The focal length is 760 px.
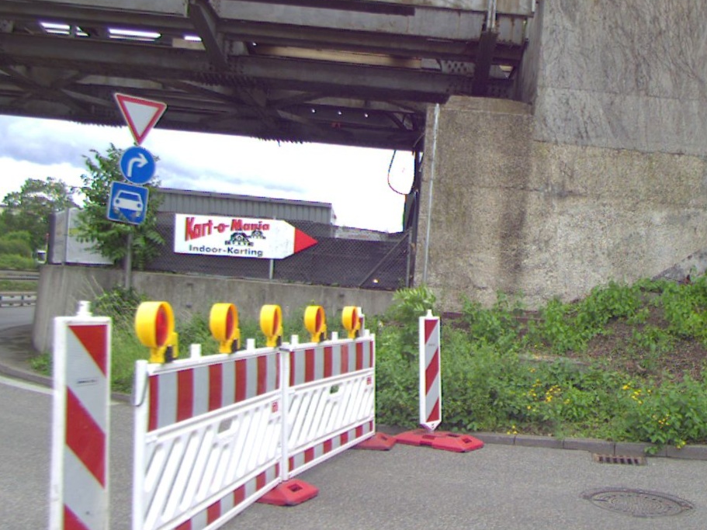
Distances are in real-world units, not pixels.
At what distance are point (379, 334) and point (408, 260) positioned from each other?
10.6 feet

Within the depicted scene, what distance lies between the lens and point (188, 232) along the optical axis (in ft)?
43.4

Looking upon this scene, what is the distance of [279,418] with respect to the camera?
18.3 feet

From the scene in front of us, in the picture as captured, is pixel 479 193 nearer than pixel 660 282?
No

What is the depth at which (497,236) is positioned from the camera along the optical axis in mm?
12649

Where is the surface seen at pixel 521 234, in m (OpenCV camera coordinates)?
(2.82, -0.49, 12.64)

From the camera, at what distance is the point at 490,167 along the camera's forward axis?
41.6 ft

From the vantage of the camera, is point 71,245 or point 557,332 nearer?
point 557,332

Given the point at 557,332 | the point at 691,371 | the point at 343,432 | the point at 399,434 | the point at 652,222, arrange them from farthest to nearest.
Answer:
the point at 652,222, the point at 557,332, the point at 691,371, the point at 399,434, the point at 343,432

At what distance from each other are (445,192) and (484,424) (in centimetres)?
554

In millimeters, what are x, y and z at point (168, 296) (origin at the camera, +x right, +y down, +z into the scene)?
(-3036, 515, 13073)

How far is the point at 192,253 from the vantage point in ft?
43.4

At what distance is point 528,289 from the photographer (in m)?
12.6

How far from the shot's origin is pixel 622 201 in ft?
41.1

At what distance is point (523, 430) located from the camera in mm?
7746

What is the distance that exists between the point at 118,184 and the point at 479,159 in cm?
589

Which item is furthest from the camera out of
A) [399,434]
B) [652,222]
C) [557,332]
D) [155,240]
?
[155,240]

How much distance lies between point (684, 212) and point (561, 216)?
6.79 feet

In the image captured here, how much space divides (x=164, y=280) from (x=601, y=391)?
775 cm

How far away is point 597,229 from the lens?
12.5 m

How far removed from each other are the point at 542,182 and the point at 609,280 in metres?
2.26

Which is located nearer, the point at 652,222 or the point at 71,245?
the point at 652,222

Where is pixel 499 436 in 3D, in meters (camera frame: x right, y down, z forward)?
(1.51, 1.71, 7.73)
